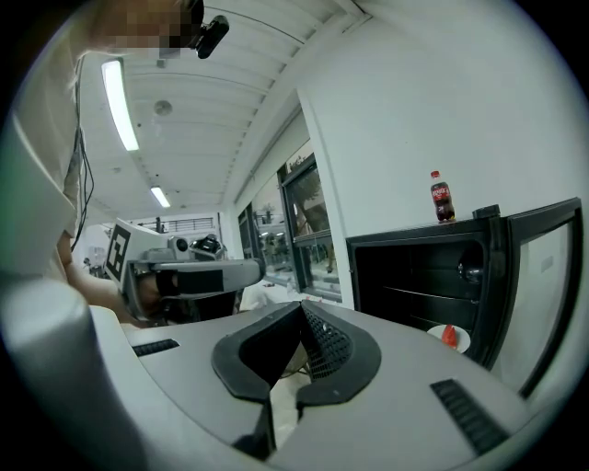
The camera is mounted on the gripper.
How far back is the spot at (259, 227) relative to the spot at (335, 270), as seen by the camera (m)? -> About 1.24 m
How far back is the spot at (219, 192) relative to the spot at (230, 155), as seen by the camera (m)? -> About 1.13 m
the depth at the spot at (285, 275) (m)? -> About 2.15 m
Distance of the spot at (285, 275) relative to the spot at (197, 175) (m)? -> About 2.76 m
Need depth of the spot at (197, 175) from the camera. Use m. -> About 2.43 m
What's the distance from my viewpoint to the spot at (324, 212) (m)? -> About 1.38 m
